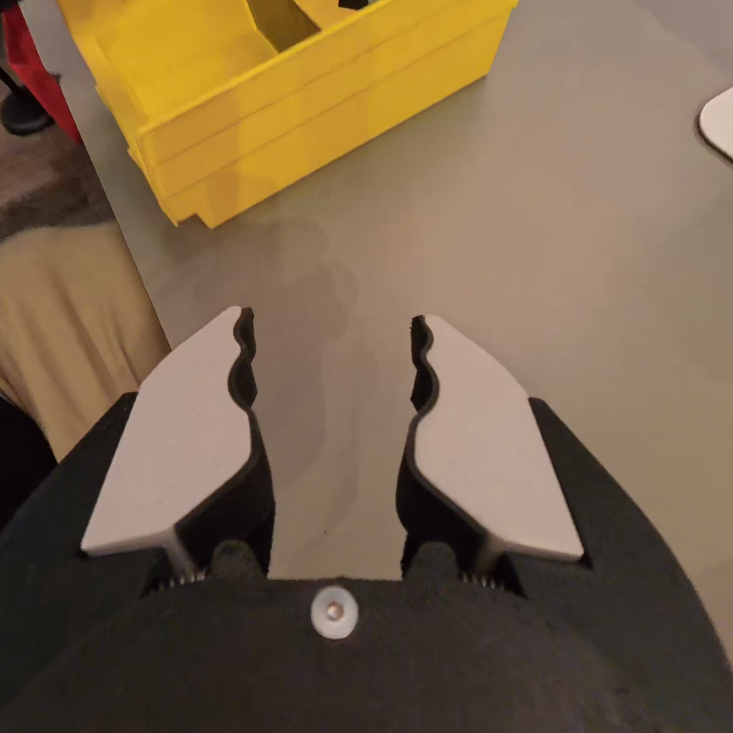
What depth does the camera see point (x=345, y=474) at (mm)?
approx. 240 millimetres
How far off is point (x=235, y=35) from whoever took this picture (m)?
approx. 0.345 metres
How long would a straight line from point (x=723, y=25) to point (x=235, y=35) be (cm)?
approx. 41.3 centimetres
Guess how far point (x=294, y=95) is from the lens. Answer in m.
approx. 0.226 metres
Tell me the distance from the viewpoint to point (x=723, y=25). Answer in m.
approx. 0.324 metres
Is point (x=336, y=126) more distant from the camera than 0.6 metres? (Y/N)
N
